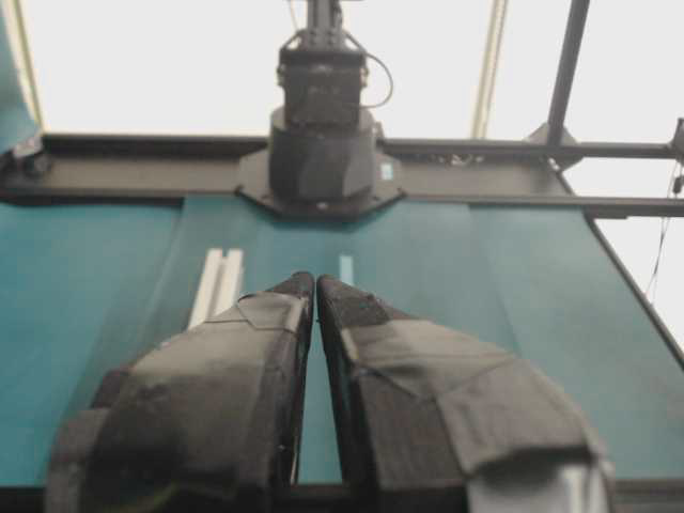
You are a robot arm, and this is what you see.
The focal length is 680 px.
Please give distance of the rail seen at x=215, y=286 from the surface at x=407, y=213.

25.8 cm.

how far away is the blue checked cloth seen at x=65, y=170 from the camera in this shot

No blue checked cloth visible.

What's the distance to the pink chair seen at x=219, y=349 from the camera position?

Not found.

